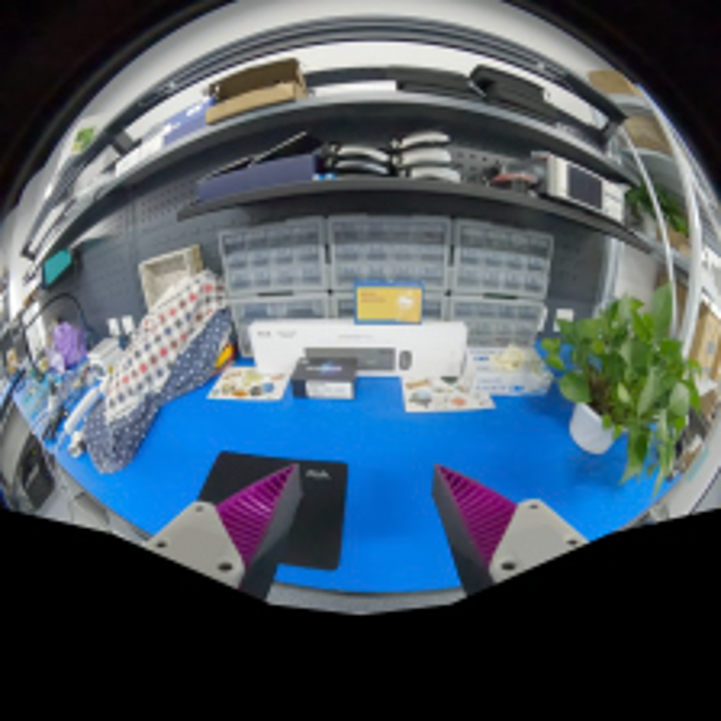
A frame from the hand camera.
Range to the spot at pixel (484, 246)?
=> The depth is 58.9 cm.
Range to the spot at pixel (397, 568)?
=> The depth is 30.7 cm.
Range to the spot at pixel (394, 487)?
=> The depth is 43.4 cm.
